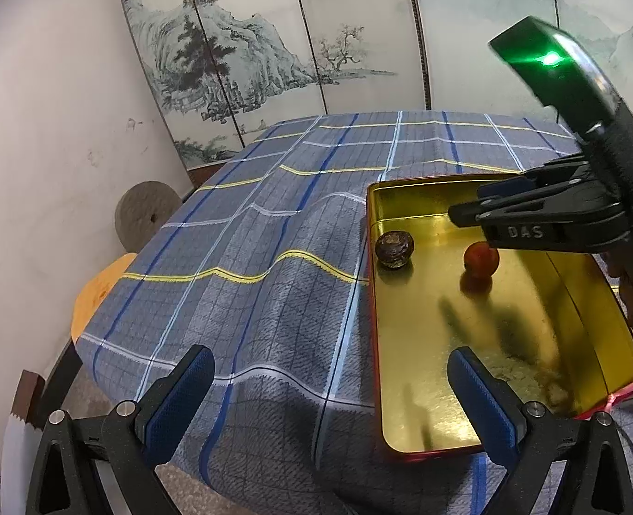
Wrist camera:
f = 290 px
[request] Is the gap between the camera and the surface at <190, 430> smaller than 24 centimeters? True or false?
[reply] true
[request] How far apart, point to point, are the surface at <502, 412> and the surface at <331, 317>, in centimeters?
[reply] 16.3
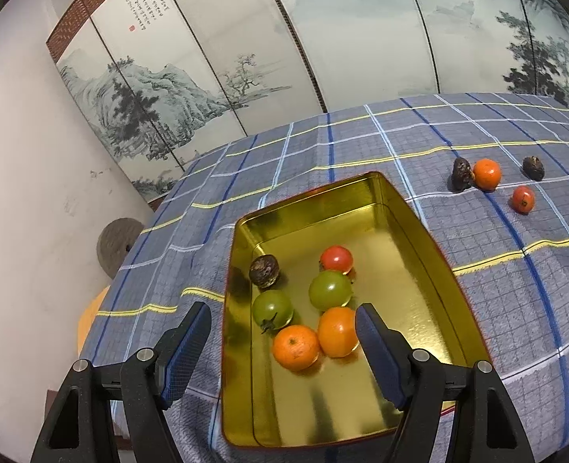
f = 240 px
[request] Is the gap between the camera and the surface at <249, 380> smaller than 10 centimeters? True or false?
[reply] false
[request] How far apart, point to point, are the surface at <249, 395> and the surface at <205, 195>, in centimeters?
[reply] 38.9
